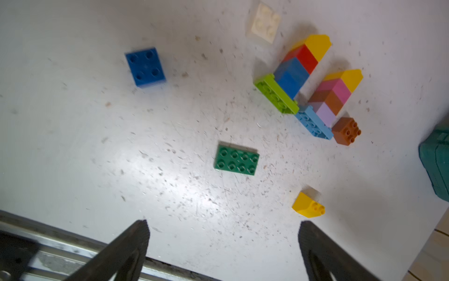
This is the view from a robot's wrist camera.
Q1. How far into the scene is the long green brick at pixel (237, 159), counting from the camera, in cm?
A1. The camera is 22.2 centimeters from the long green brick at pixel (237, 159).

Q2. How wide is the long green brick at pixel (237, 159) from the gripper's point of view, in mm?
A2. Looks like 33 millimeters.

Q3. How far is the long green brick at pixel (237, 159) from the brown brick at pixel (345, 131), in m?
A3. They're about 0.179 meters apart.

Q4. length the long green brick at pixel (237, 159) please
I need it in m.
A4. It's 0.063 meters long.

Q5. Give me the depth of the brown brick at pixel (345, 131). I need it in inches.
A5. The depth is 9.6 inches.

